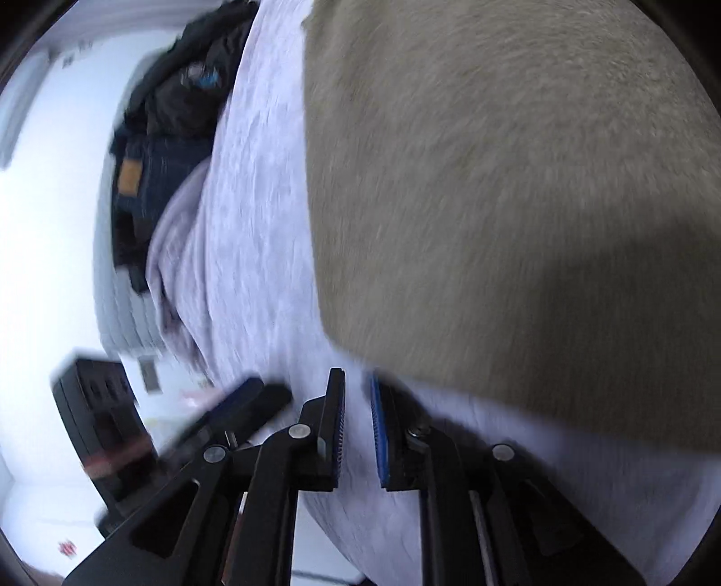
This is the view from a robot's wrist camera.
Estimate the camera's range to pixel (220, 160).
35.4 cm
